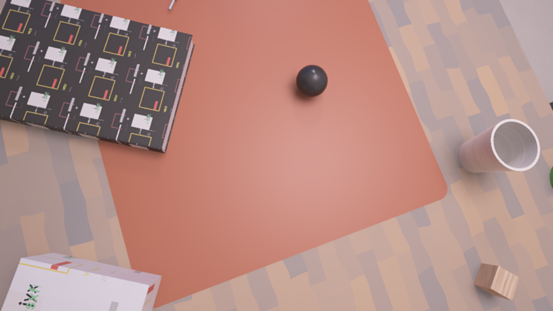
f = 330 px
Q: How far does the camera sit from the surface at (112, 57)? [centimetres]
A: 41.6
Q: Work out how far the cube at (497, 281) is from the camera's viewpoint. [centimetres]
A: 41.5
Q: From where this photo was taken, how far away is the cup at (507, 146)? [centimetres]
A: 44.7
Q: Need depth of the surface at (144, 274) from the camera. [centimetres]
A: 37.9
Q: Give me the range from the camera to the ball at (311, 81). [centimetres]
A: 42.6
